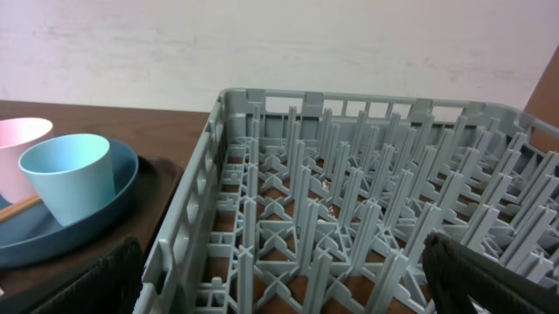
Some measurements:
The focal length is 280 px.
I want to know how far point (419,87) is from the camera. Roughly is fine. Reply in plain English. It's 58 centimeters away.
Next: point (76,149) or point (311,49), which is closer to the camera? Reply in plain English. It's point (76,149).
Point (231,37) or point (15,192): which one is nearer the camera? Reply in plain English. Point (15,192) is closest.
